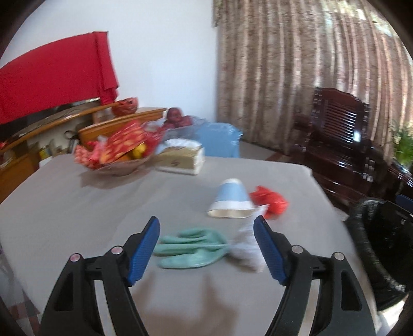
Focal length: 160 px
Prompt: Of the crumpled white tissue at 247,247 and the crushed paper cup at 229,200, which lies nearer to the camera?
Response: That would be the crumpled white tissue.

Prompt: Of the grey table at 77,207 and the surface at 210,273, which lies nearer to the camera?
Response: That would be the surface at 210,273.

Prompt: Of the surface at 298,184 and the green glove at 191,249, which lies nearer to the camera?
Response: That would be the green glove at 191,249.

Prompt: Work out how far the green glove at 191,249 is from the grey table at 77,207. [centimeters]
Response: Around 32.1 centimeters.

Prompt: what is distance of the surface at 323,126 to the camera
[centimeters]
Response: About 130.2 centimeters.

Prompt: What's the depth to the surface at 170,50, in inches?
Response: It's roughly 59.0 inches from the lens.

